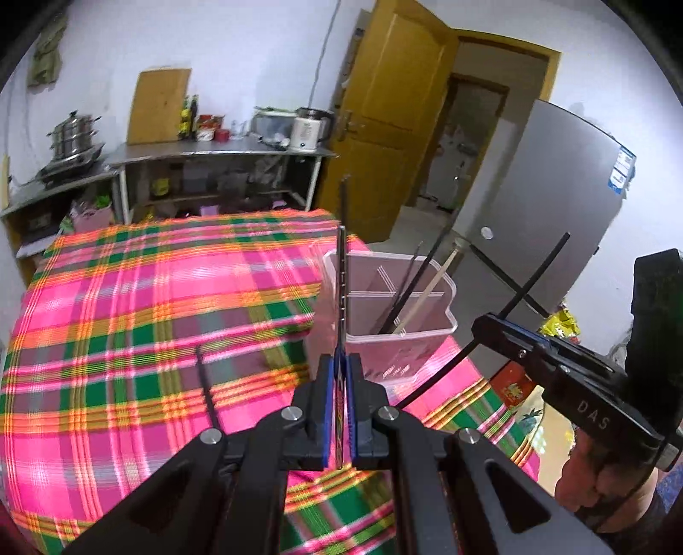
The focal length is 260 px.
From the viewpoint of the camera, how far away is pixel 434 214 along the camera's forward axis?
11.362 ft

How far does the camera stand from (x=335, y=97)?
145.1 cm

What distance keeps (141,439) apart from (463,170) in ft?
14.507

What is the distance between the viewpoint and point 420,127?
1.578 m

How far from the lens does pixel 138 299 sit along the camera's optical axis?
31.1 centimetres

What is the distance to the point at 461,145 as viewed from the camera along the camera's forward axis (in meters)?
3.105

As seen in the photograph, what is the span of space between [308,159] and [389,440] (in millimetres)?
1600

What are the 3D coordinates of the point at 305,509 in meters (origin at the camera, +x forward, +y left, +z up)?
(0.189, 0.031, -0.209)

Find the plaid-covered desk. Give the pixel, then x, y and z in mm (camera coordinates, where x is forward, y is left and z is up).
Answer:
[149, 299], at (317, 278, -8)

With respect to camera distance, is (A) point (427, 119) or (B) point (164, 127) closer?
(B) point (164, 127)

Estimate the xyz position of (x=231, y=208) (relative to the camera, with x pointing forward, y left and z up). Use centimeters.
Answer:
(130.1, 57.8, 46.3)

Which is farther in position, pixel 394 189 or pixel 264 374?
pixel 394 189

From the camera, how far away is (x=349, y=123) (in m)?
1.294

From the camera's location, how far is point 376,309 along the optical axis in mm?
280

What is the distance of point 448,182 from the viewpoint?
3.488 metres

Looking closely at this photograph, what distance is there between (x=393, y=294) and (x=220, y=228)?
0.414m

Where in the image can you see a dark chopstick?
[341, 273]

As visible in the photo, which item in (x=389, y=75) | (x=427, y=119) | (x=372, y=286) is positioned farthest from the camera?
(x=427, y=119)

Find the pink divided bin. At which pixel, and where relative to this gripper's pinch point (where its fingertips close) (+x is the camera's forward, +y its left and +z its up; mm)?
[431, 337], offset (138, -101, -13)

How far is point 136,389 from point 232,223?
41.0cm
